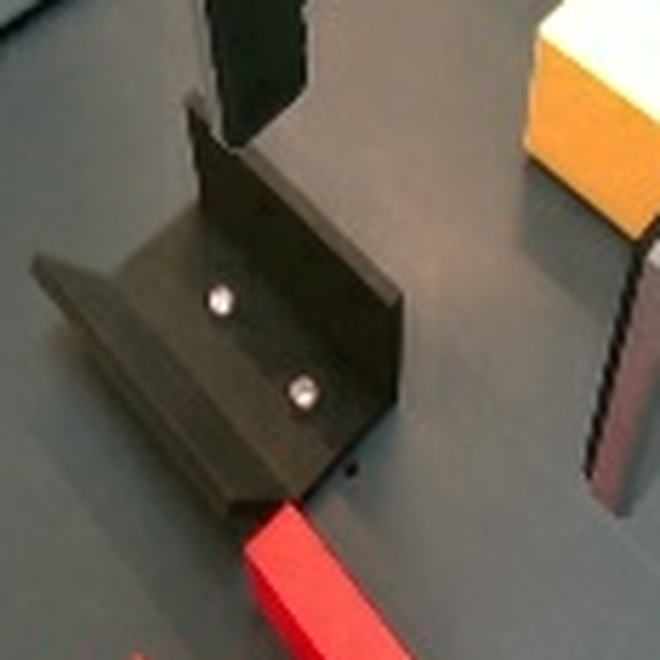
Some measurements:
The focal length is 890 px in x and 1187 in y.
3D distance between the spot at pixel (423,577) and the spot at pixel (298,480) ... 55 mm
estimated 3D distance, the spot at pixel (241,8) to the spot at pixel (429,366) ... 217 mm
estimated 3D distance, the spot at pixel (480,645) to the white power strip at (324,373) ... white power strip not visible
dark L-shaped bracket (x, y) ... (236,344)
